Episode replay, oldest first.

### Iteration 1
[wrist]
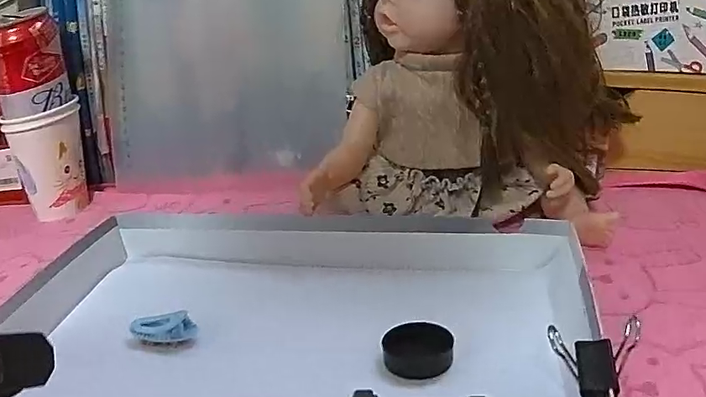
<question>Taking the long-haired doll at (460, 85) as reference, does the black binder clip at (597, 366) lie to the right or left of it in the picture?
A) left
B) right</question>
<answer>B</answer>

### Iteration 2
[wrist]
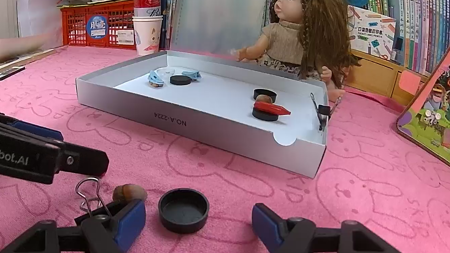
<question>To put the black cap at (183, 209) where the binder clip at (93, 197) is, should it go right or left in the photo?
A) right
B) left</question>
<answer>B</answer>
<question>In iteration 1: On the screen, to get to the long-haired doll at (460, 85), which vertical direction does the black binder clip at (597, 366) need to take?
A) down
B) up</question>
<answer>B</answer>
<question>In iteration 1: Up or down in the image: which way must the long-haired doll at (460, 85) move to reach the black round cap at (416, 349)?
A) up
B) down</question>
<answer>B</answer>
